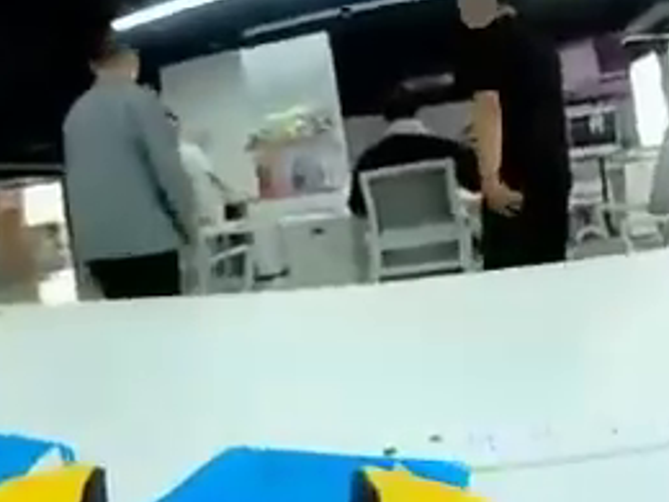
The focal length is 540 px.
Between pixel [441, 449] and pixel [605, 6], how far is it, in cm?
505.3 cm

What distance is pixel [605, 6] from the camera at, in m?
4.128 m

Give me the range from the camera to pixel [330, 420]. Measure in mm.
404 mm

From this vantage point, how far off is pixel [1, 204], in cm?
383.7 cm

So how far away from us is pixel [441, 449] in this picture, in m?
0.337 m

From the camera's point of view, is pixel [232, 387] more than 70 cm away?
no

